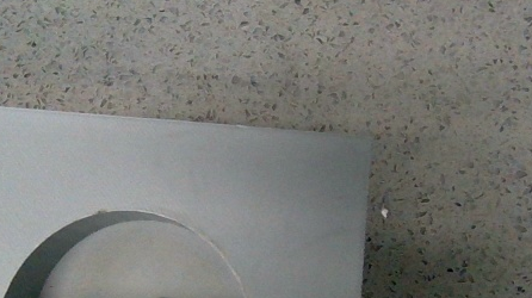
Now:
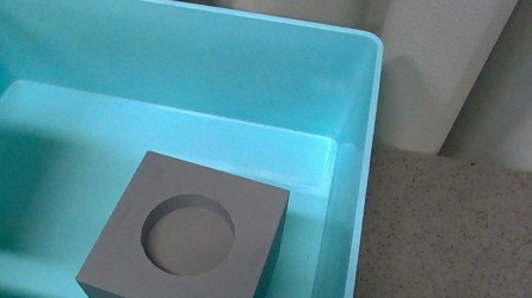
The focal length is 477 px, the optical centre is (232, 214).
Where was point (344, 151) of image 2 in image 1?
out of view
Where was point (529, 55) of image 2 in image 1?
out of view
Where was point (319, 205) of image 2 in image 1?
out of view
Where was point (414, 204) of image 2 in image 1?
out of view
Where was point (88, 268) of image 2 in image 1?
out of view
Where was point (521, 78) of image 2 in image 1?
out of view
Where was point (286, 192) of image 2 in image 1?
out of view
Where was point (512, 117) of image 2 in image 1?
out of view
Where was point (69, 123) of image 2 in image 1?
out of view
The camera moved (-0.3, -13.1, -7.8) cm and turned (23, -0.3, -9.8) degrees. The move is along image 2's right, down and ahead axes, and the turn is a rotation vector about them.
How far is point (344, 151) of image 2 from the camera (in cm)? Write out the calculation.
Same point in image 1: out of view, so can't triangulate
Depth by eye ≈ 34.2 cm
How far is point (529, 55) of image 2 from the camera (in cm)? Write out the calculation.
Same point in image 1: out of view, so can't triangulate
Depth by eye ≈ 33.4 cm
